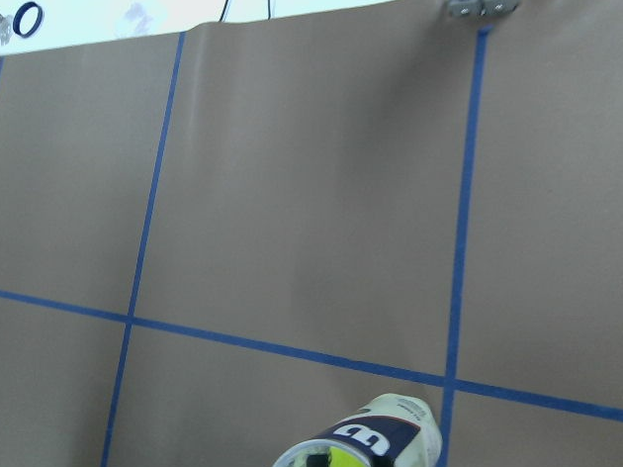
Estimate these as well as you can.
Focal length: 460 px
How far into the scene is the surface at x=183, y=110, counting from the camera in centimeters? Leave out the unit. 62.8
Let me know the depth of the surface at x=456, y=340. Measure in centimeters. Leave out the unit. 44.1
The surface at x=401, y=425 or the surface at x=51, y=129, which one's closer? surface at x=401, y=425
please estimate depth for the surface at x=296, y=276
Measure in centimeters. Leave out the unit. 51.9
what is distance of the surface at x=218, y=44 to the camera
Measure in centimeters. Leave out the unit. 62.2
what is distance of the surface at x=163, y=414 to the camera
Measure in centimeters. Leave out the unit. 56.0
